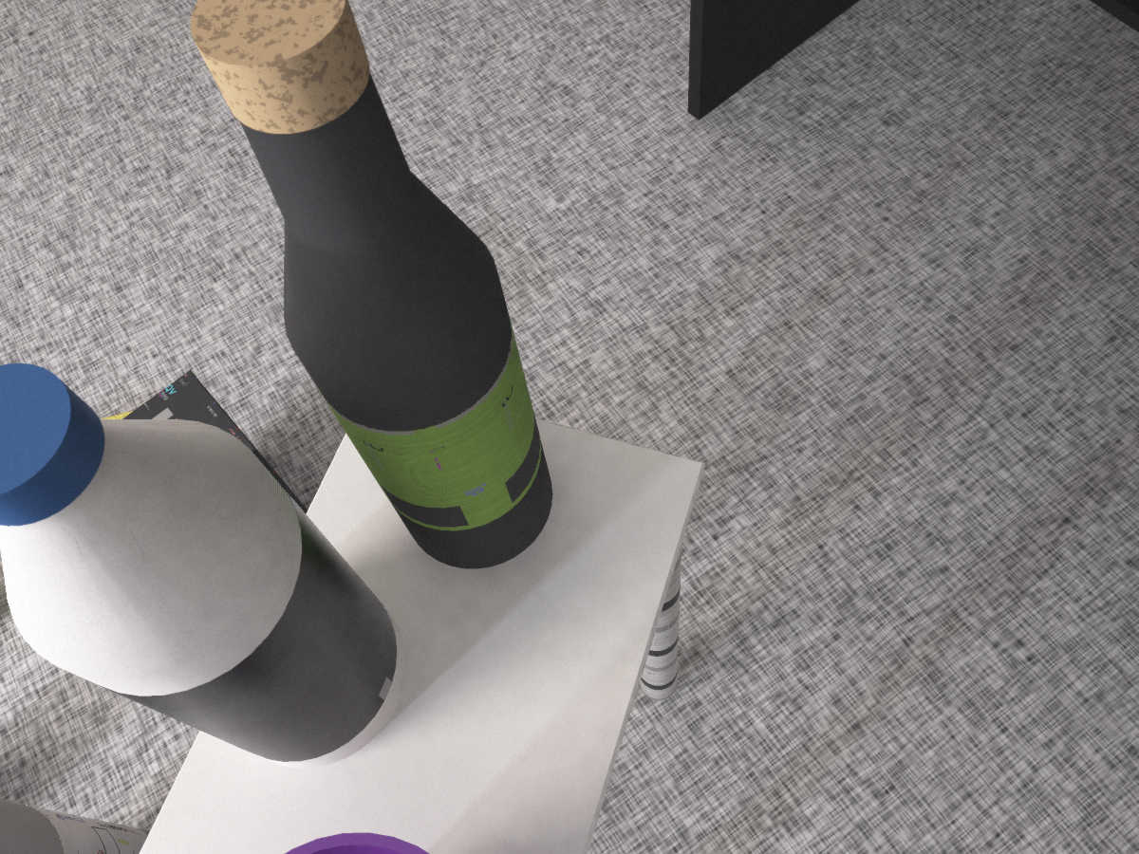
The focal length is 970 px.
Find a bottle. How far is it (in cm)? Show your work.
Location: (186, 579)
Edges: (126, 697), (240, 442)
Span in pixels = sqrt((240 - 126)^2 + (697 - 442)^2) = 279 px
True span ≈ 6.8 cm
Distance = focal length * true span / span in pixels = 970 * 6.8 / 279 = 23.6 cm
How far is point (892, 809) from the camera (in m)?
0.588
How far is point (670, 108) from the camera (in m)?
0.873
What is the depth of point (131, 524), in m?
0.208
